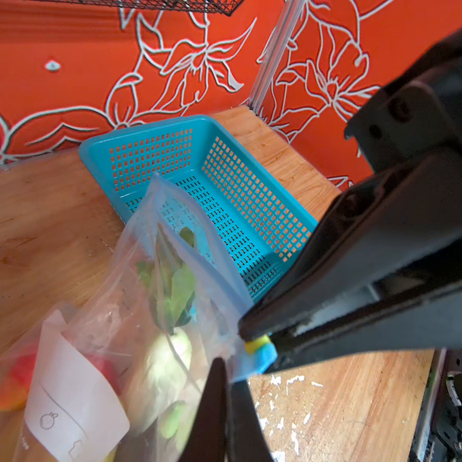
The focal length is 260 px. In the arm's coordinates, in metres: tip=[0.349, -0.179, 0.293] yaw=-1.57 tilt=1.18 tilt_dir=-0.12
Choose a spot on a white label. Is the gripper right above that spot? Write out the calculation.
White label: pixel (96, 430)
Spot straight below the gripper: (152, 430)
Error right in the image ≈ -0.047 m
Error up in the image ≈ -0.009 m
Image right, in the arm's axes = (cos(yaw), sin(yaw)) = (cos(-1.57), sin(-1.57)) = (0.001, -1.000)
Image up, in the arm's axes = (-sin(yaw), cos(yaw)) = (1.000, 0.001)
Move = error right × image right + error up × image up = -0.047 × (0.001, -1.000) + (-0.009) × (1.000, 0.001) = (-0.009, 0.047) m
Target = tip + move = (0.349, -0.179) + (-0.009, 0.047) = (0.340, -0.132) m
Distance to move = √((-0.009)² + 0.047²) = 0.048 m
Lined up (within 0.02 m)? 0.048 ≥ 0.02, so no
